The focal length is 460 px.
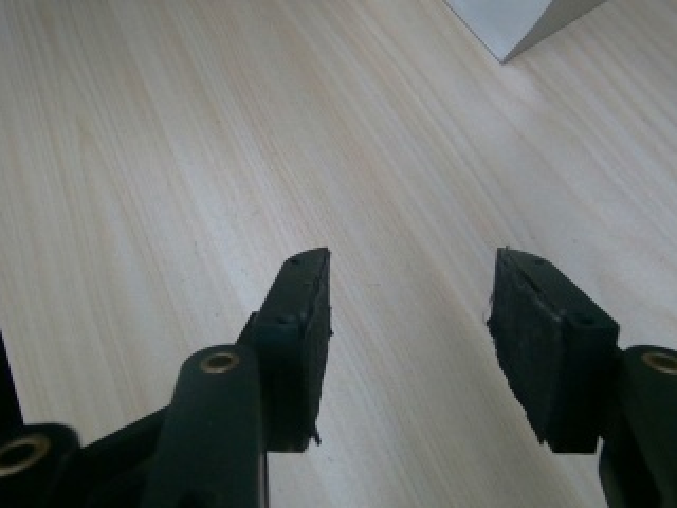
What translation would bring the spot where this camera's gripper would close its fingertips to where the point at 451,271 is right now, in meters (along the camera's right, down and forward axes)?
(0.030, 0.001, 0.076)

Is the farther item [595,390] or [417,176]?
[417,176]

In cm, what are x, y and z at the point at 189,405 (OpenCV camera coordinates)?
(-2.0, 2.0, 6.3)

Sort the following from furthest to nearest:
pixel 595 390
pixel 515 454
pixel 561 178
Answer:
pixel 561 178
pixel 515 454
pixel 595 390

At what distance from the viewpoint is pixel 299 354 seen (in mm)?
75

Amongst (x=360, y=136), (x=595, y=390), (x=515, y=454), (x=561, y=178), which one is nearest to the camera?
(x=595, y=390)

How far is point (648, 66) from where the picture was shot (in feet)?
0.639

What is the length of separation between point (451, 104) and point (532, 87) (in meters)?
0.037

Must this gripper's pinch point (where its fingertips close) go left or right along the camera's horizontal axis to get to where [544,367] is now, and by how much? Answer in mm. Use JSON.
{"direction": "right", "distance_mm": 18}

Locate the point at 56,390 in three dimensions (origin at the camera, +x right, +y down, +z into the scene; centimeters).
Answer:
(-12.3, 6.0, 20.9)

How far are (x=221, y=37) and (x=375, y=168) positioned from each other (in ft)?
0.376

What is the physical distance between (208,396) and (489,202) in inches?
6.21

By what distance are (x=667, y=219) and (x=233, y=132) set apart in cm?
19.6

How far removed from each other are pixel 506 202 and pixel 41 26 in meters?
0.274

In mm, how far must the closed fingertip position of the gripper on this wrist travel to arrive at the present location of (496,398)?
89

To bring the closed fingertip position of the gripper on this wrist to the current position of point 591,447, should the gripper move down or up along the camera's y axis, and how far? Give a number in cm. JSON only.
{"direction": "down", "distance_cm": 2.5}

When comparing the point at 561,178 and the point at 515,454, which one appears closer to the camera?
the point at 515,454

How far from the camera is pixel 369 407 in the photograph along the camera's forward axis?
0.181 meters

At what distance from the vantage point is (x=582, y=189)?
18.6cm

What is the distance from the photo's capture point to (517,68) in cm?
20.7

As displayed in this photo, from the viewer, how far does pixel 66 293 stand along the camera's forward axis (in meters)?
0.221

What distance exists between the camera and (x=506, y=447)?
0.546 ft

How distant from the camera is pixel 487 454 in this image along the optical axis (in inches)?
6.58

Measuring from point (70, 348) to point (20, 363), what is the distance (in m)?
0.025

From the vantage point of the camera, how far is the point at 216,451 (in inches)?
2.18

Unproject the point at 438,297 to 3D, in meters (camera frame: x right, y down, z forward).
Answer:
(0.041, 0.018, 0.186)

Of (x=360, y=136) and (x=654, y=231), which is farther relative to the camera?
(x=360, y=136)
